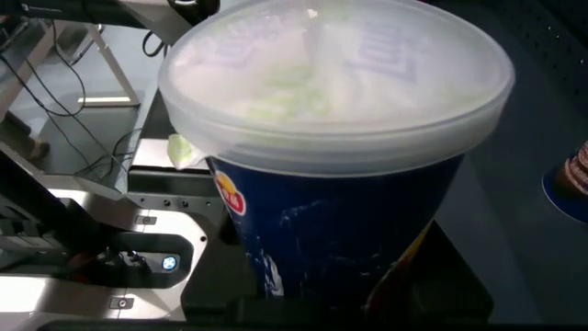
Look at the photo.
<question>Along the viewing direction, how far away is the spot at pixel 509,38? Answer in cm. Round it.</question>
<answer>I'd estimate 41 centimetres.</answer>
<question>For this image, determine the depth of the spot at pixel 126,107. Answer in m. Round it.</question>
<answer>I'd estimate 1.40 metres.</answer>
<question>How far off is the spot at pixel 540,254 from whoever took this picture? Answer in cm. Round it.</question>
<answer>Estimated at 25 centimetres.</answer>
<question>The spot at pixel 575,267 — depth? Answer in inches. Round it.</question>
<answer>Roughly 10 inches from the viewpoint.</answer>
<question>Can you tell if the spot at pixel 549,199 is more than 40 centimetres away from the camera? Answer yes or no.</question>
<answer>No</answer>
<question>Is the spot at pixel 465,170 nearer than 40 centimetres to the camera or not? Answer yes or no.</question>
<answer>Yes</answer>
